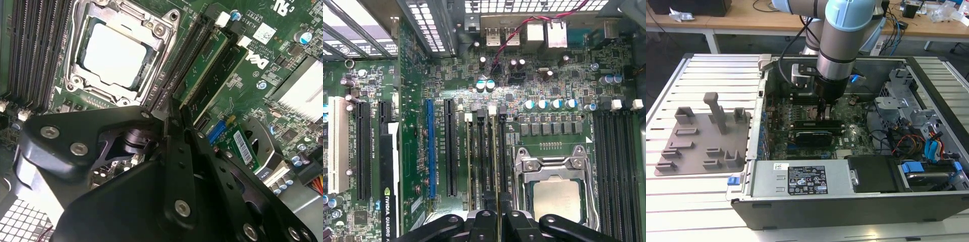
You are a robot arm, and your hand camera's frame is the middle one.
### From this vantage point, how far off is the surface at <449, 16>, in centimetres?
It's about 14.5 centimetres away.

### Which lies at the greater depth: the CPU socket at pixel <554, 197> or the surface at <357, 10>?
The CPU socket at pixel <554, 197>.

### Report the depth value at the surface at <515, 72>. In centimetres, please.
Close to 18.5 centimetres.

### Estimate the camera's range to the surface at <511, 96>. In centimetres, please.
Close to 19.4 centimetres.

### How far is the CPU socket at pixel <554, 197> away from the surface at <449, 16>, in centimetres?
It comes to 17.6 centimetres.

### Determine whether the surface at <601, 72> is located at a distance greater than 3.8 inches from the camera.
yes

